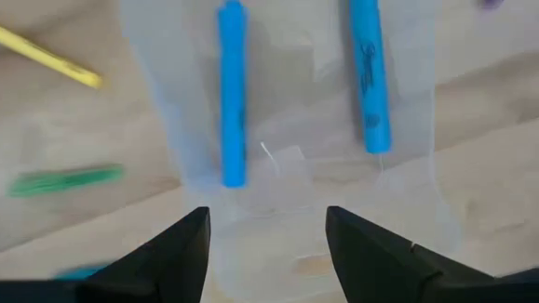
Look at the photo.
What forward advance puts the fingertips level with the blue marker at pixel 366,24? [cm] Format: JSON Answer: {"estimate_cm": 10.3}
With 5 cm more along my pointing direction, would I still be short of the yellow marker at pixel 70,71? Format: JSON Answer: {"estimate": true}
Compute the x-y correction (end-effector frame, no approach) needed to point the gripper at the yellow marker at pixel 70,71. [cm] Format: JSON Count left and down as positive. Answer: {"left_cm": 12.4, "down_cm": -5.0}
